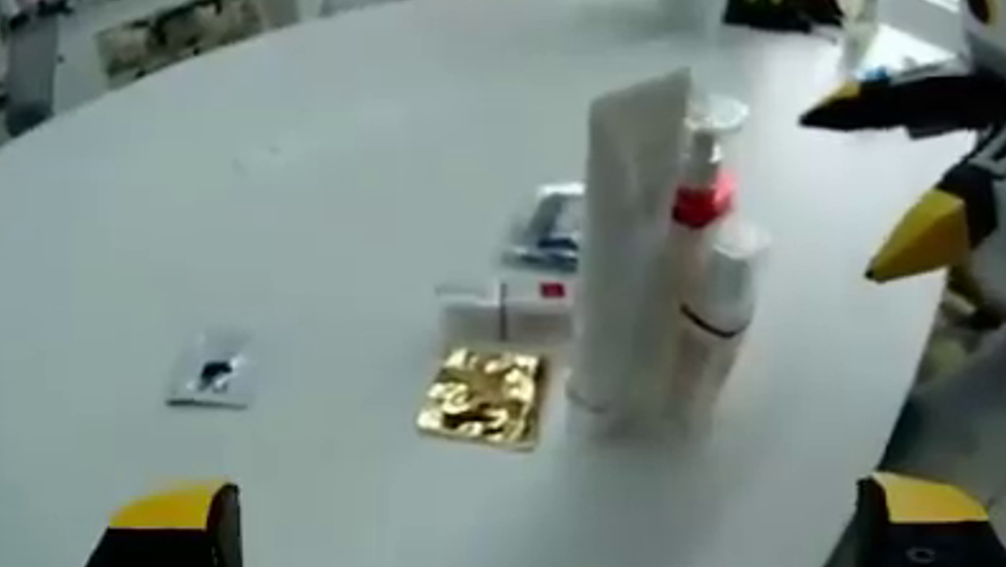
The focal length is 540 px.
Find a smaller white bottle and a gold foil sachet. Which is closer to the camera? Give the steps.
Smaller white bottle: at (713, 323), depth ≈ 22.5 cm
Gold foil sachet: at (486, 394), depth ≈ 29.4 cm
Depths: 22.5 < 29.4
Closer to the camera: smaller white bottle
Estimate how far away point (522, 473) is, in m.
0.26
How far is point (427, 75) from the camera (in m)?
0.69
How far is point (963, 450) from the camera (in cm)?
23.0
